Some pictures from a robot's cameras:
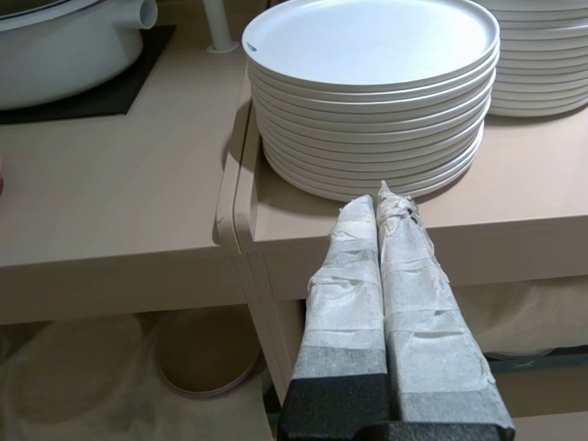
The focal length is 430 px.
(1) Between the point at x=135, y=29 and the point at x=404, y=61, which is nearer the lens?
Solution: The point at x=404, y=61
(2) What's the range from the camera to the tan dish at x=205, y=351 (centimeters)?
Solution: 72.9 centimeters
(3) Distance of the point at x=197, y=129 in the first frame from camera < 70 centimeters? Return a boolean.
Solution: True
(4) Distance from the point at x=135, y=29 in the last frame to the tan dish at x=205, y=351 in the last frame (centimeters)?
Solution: 51.0 centimeters
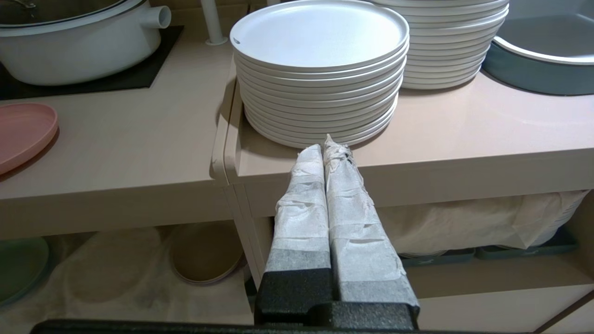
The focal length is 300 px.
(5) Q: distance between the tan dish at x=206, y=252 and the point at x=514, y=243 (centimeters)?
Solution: 71.2 centimeters
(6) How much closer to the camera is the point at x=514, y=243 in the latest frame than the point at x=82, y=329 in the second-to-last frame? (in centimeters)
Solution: 13.5 centimeters
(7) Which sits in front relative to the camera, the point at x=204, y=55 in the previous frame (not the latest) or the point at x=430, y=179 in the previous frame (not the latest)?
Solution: The point at x=430, y=179 in the previous frame (not the latest)
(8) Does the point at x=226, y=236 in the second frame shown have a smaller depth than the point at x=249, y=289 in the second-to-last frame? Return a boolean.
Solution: False
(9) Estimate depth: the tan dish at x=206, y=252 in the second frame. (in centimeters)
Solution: 71.1 centimeters
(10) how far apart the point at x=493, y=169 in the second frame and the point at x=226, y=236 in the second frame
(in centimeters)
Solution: 58.0 centimeters
